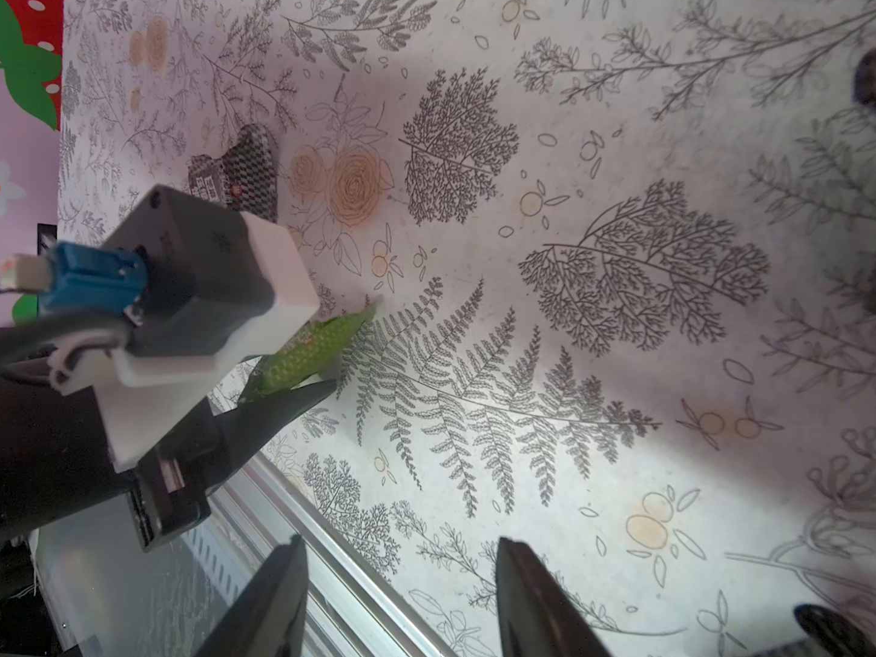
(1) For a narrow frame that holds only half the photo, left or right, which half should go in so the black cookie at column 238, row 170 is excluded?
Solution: right
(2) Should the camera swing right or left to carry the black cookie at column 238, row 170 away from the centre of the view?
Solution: right
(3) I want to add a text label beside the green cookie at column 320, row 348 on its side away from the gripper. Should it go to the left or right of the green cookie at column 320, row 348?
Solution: left
